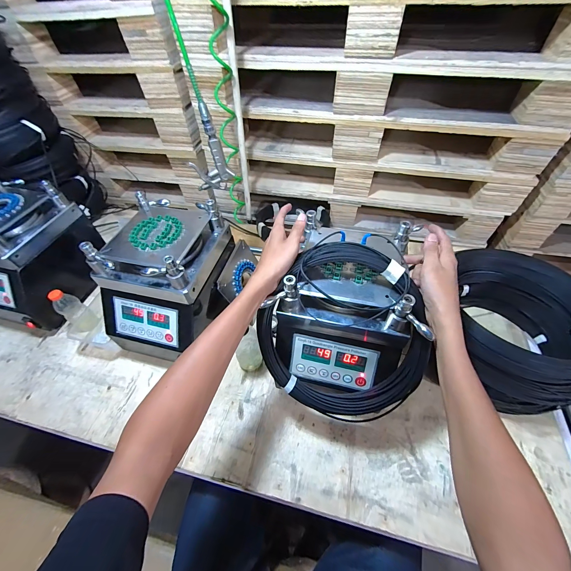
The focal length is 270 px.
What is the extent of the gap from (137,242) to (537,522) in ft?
2.202

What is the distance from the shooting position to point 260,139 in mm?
929

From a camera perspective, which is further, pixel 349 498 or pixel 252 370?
pixel 252 370

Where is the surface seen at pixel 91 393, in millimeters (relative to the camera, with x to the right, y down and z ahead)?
(-452, 253, 620)

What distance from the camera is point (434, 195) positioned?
929 mm

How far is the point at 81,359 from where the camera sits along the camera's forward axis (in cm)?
67.8

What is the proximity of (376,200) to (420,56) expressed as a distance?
372 mm

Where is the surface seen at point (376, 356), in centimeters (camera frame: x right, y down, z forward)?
(15.7, 12.4, 46.1)

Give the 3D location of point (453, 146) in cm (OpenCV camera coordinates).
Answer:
(54.0, -44.7, 85.5)

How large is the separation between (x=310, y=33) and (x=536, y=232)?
0.972 meters

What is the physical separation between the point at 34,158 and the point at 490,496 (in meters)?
1.305

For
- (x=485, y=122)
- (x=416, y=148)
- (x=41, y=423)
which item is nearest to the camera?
(x=41, y=423)

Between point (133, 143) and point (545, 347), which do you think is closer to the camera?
point (545, 347)

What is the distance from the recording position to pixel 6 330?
0.736 m

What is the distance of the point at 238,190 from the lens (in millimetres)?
1006

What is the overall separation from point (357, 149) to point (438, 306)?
610mm

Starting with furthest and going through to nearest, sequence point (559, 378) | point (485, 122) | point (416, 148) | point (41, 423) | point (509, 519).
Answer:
point (416, 148) > point (485, 122) > point (41, 423) > point (559, 378) > point (509, 519)

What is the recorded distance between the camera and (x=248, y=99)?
2.673ft

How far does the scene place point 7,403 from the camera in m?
0.617

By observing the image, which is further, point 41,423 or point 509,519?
point 41,423

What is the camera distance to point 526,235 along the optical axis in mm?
885

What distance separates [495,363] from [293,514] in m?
0.921

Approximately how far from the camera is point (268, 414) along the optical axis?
0.575m
